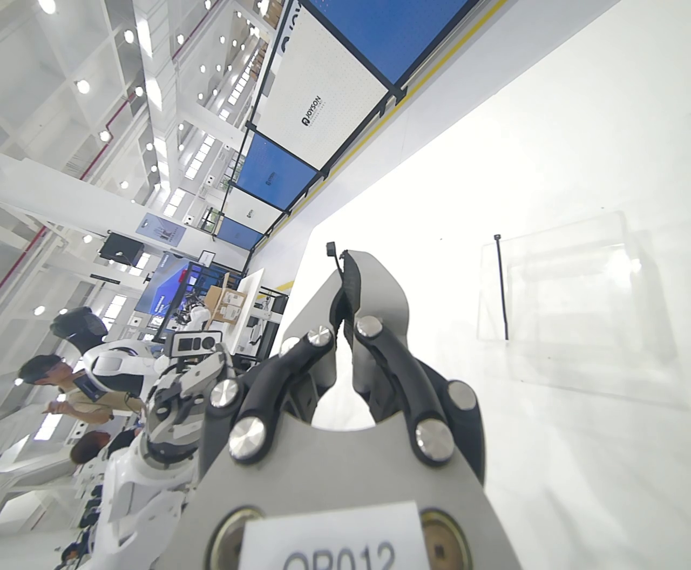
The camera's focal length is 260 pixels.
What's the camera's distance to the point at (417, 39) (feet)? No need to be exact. 6ft
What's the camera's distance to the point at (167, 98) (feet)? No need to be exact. 15ft
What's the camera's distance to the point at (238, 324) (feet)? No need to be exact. 5ft
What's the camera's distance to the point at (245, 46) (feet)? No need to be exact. 17ft
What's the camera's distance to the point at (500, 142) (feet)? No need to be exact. 1ft
